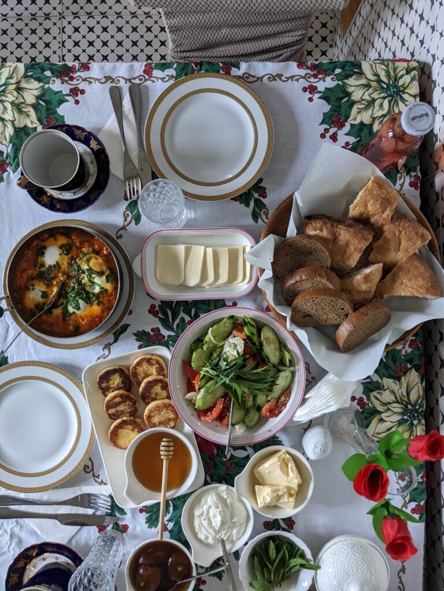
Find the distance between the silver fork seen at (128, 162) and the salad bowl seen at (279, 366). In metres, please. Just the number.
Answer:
0.450
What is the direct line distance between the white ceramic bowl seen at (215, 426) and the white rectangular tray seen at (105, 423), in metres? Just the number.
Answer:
0.199
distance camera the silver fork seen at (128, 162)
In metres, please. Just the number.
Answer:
1.103
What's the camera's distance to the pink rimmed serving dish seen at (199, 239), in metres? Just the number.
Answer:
1.103
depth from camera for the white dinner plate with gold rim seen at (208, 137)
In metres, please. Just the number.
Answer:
1.106
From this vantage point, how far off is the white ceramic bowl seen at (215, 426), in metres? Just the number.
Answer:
1.075
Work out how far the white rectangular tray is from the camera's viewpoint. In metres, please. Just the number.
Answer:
1.107
